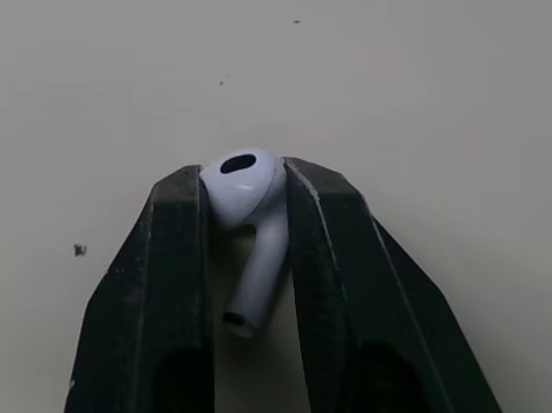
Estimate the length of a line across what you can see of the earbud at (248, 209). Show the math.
True span ≈ 2.8 cm
Endpoints: (239, 151), (266, 317)
Apparent span = √((266 − 239)² + (317 − 151)²) = 168 px
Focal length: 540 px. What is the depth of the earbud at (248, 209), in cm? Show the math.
Depth = focal length × true span / apparent span = 540 × 2.8 / 168 = 9.0 cm
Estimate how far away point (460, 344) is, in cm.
6.0
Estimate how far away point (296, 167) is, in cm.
8.8
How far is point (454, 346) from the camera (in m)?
0.060
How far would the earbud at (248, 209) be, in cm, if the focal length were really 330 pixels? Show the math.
Depth = focal length × true span / apparent span = 330 × 2.8 / 168 = 5.5 cm
